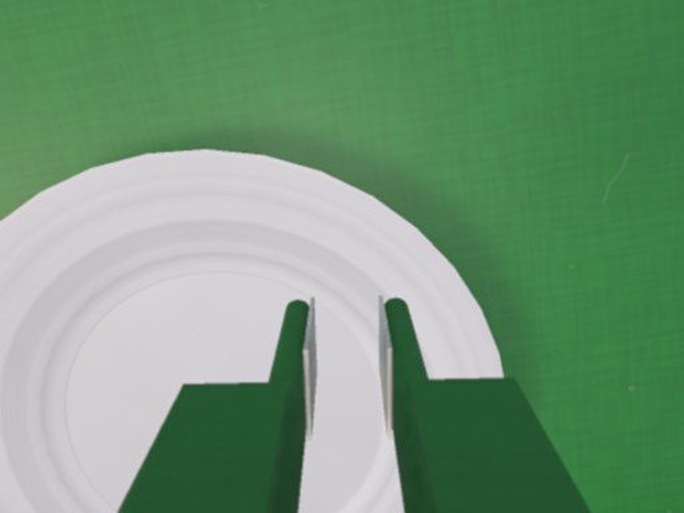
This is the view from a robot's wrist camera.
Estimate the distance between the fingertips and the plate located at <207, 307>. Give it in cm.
11.7 cm
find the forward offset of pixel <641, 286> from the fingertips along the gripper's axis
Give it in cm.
10.6 cm
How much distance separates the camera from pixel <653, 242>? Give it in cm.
23.4 cm
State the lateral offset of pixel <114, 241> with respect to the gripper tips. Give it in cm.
left 8.6 cm
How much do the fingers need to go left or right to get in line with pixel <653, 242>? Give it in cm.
right 12.5 cm
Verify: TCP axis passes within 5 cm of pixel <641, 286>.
no
